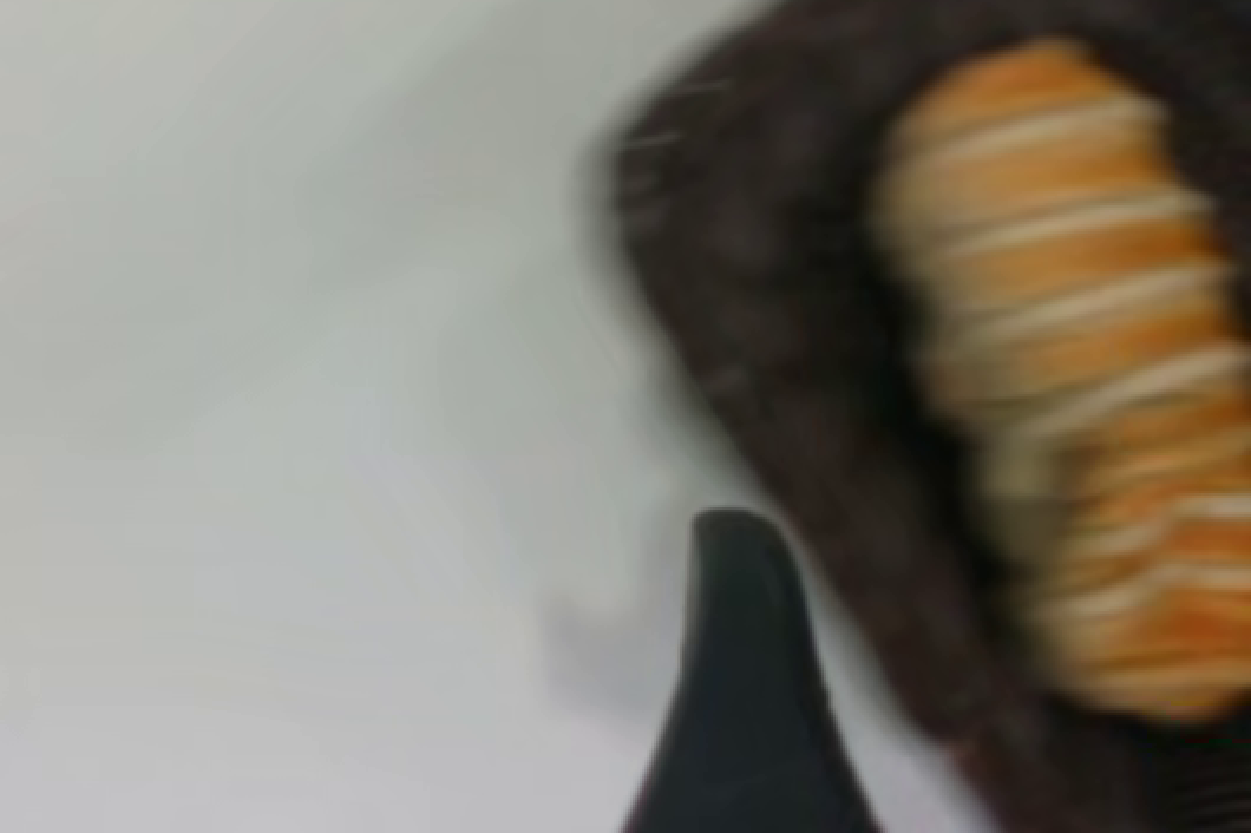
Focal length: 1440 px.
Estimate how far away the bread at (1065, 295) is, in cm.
30.4
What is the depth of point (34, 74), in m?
0.437
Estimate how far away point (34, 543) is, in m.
0.424
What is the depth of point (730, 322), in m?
0.324
